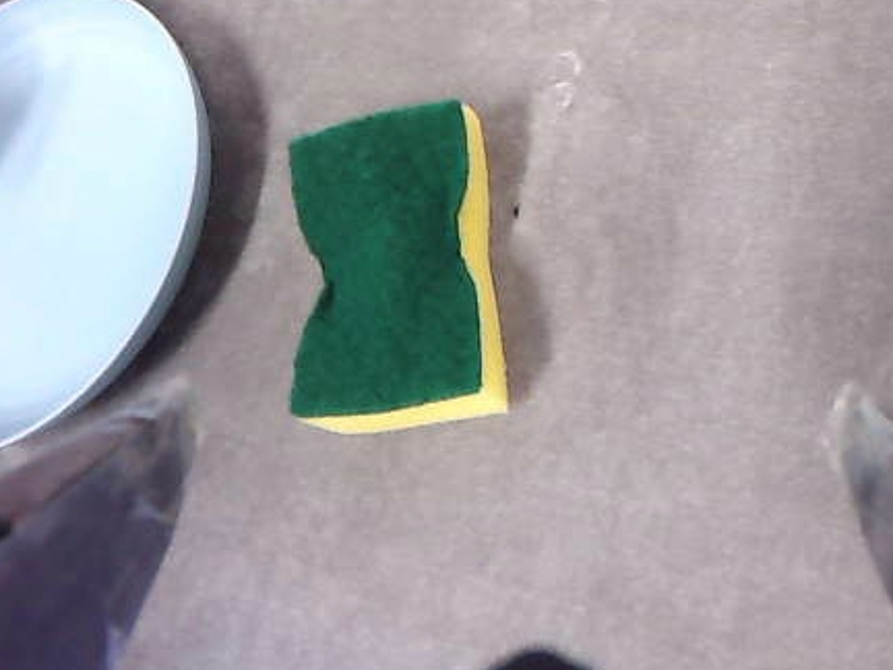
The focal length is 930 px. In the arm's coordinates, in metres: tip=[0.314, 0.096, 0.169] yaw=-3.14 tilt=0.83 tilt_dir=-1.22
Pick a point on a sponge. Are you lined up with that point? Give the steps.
Sponge: pixel (397, 350)
Spot straight below the gripper: (703, 523)
Gap right in the picture ≈ -0.084 m
Gap up in the picture ≈ 0.048 m
Picture right, in the arm's axes = (cos(yaw), sin(yaw)) = (cos(-3.14), sin(-3.14)) = (-1.000, -0.002)
Picture up, in the arm's axes = (-sin(yaw), cos(yaw)) = (0.002, -1.000)
Move = gap right · picture right + gap up · picture up = -0.084 · (-1.000, -0.002) + 0.048 · (0.002, -1.000) = (0.084, -0.048) m
Goal = tip + move = (0.314, 0.096) + (0.084, -0.048) = (0.398, 0.048) m
Distance to move = √(0.084² + (-0.048)²) = 0.097 m
Lined up (within 0.02 m)? 0.097 ≥ 0.02, so no
